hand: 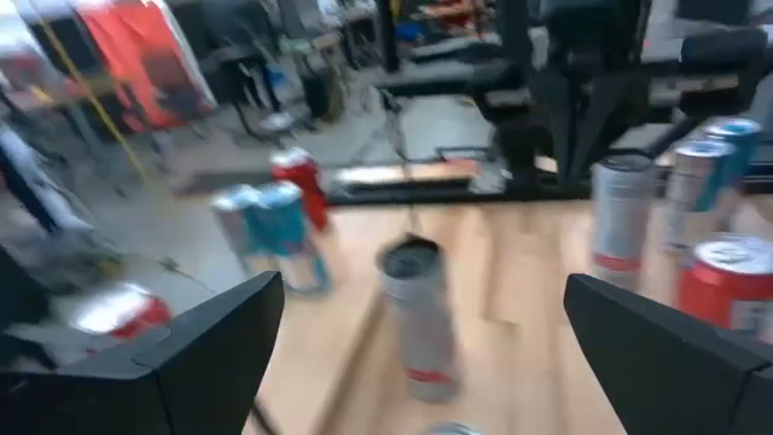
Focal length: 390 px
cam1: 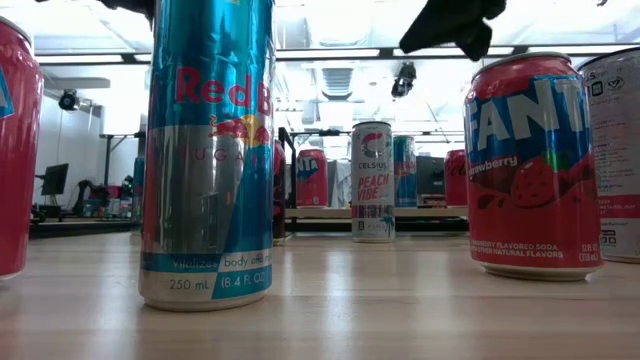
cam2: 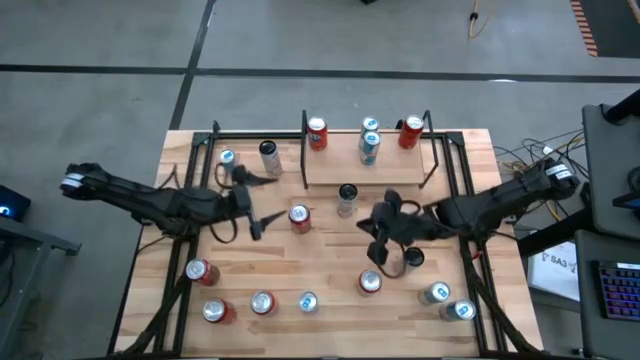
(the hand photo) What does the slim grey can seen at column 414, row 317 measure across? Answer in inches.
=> 1.9 inches
